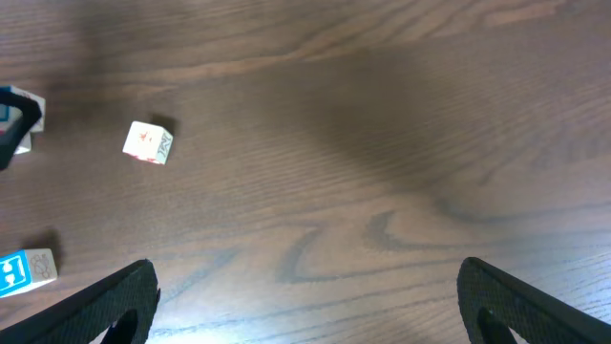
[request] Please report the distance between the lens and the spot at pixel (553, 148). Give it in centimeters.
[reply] 34.4 centimeters
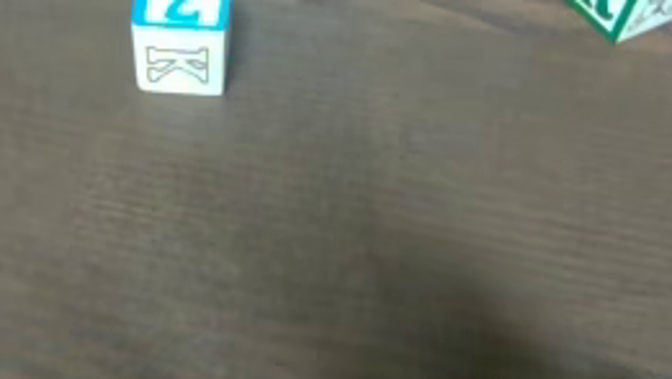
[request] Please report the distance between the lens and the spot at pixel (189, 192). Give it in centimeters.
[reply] 25.2 centimeters
